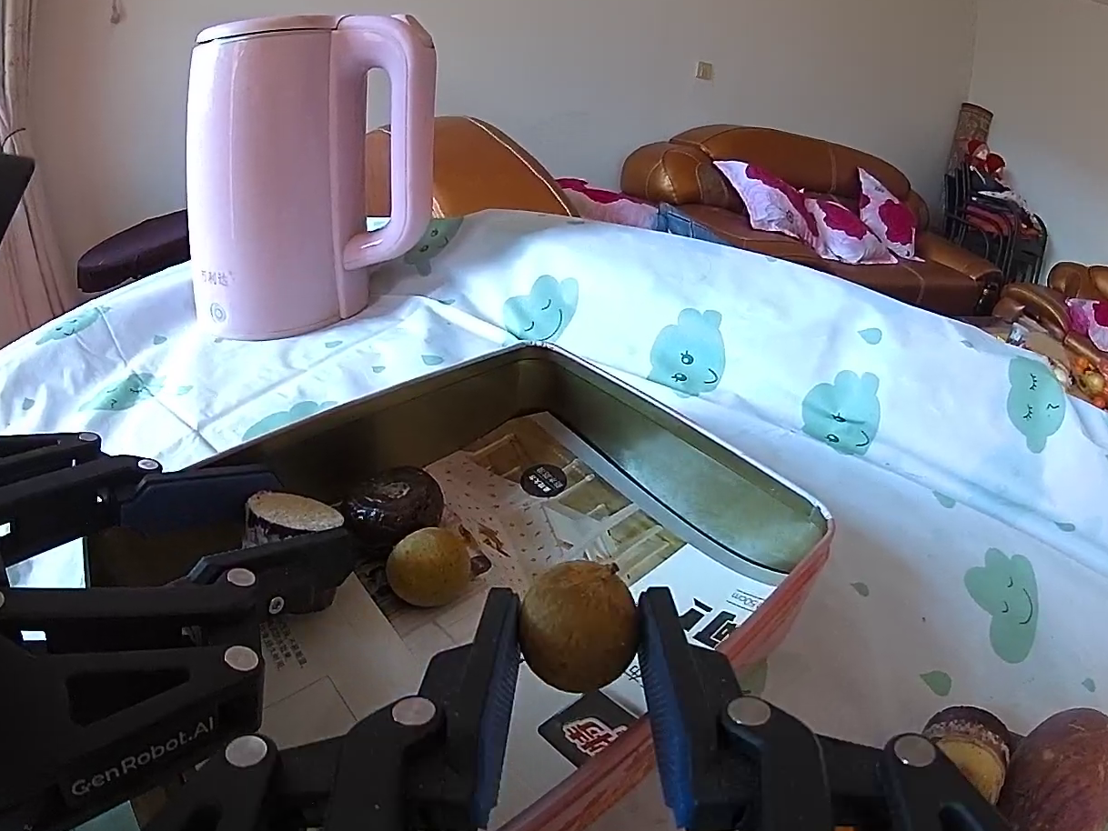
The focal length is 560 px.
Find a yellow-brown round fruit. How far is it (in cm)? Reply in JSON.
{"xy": [577, 628], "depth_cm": 10.6}
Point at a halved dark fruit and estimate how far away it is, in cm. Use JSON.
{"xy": [965, 748], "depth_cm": 11.0}
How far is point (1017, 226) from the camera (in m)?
2.42
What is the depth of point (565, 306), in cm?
33.3
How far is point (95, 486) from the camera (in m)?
0.12
